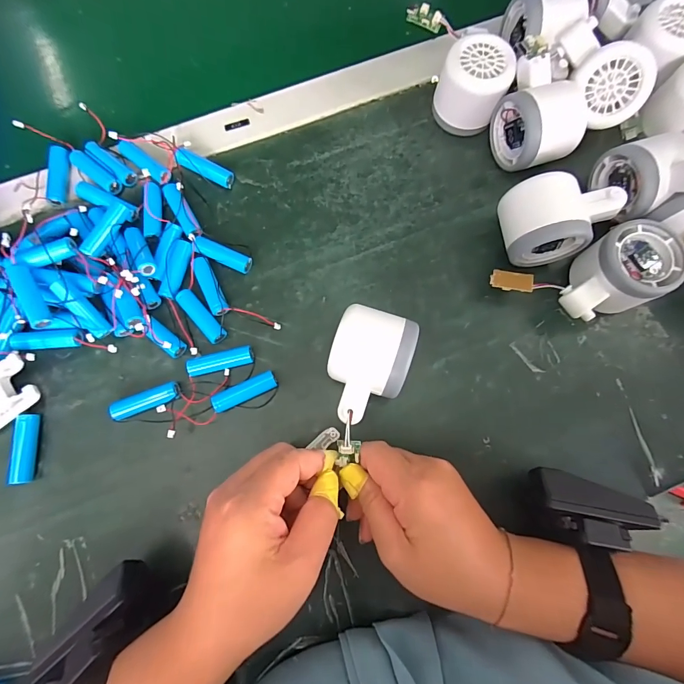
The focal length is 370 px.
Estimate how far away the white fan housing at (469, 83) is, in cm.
32.7
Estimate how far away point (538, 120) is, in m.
0.289
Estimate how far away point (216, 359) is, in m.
0.291
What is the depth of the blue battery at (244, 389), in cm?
29.2
